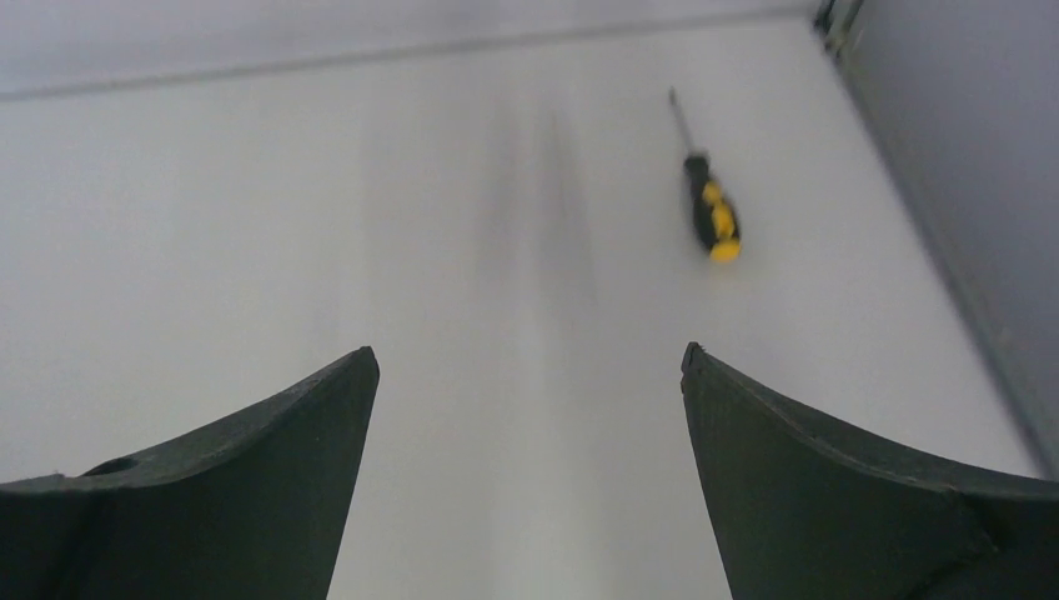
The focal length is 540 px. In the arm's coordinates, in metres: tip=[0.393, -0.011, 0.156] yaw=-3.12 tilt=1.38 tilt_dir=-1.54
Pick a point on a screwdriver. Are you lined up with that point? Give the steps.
Screwdriver: at (714, 221)
Spot straight below the gripper: (555, 466)
Gap right in the image ≈ 0.099 m
Gap up in the image ≈ 0.135 m
Image right, in the arm's axes = (cos(yaw), sin(yaw)) = (cos(-3.12), sin(-3.12)) = (-1.000, -0.022)
Image up, in the arm's axes = (-sin(yaw), cos(yaw)) = (0.022, -1.000)
Move = gap right × image right + gap up × image up = 0.099 × (-1.000, -0.022) + 0.135 × (0.022, -1.000) = (-0.096, -0.137) m
Goal = tip + move = (0.393, -0.011) + (-0.096, -0.137) = (0.297, -0.148) m
Length of the move = √((-0.096)² + (-0.137)²) = 0.167 m
Lined up (within 0.02 m)? 0.167 ≥ 0.02, so no
